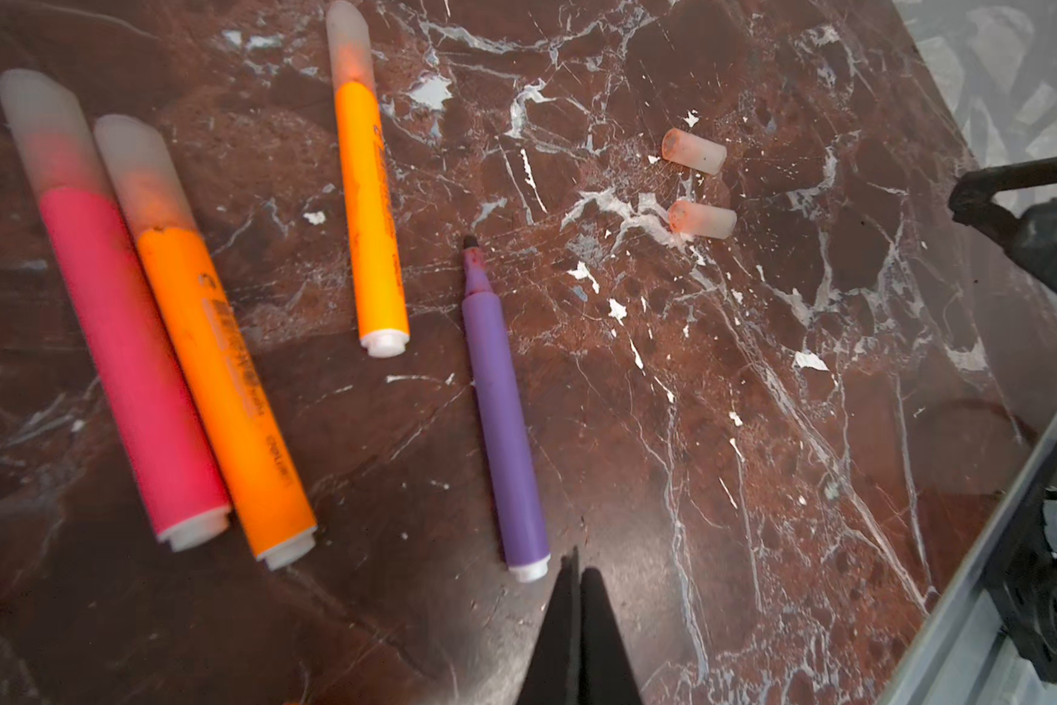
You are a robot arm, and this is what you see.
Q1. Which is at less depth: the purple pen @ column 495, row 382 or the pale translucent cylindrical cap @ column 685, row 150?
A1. That would be the purple pen.

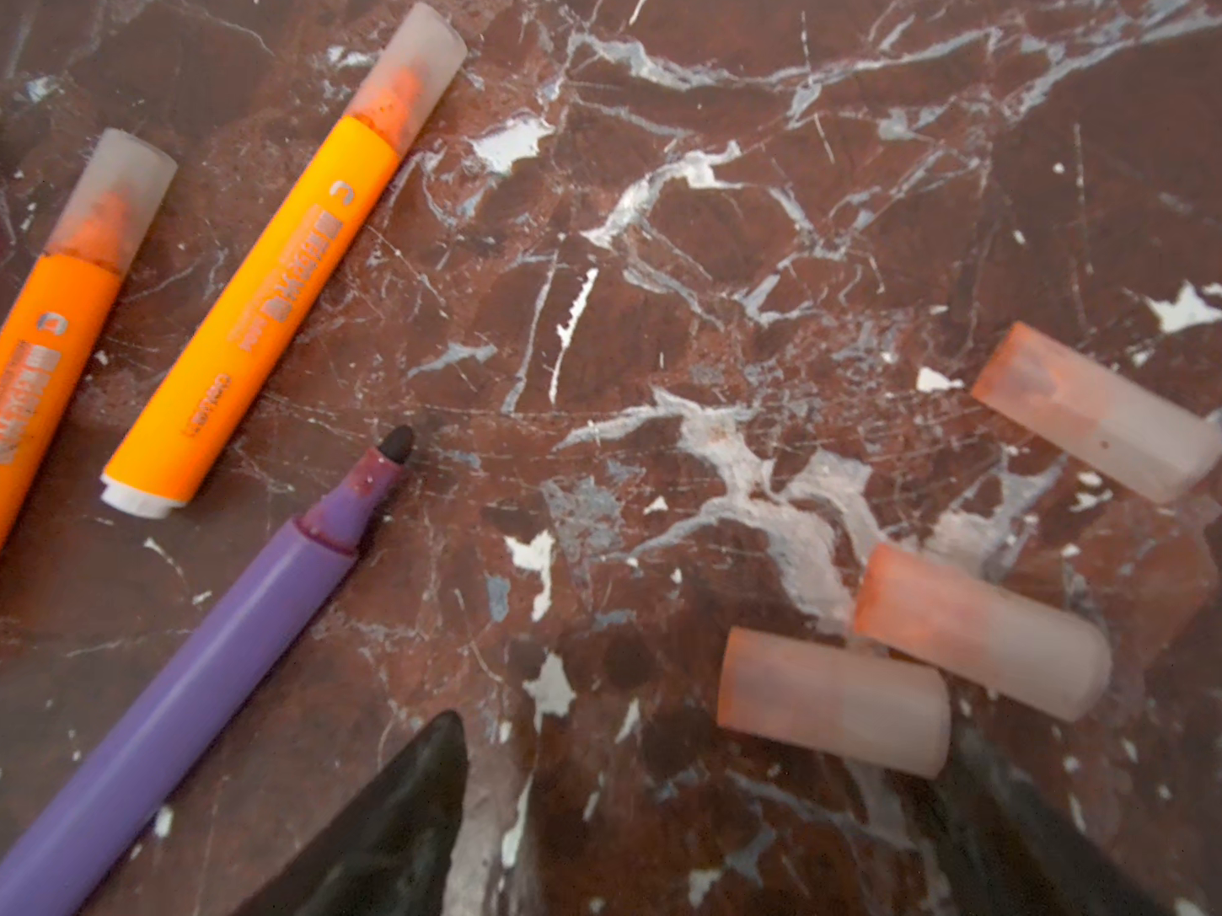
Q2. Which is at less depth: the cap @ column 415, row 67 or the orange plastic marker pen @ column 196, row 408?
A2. That would be the orange plastic marker pen.

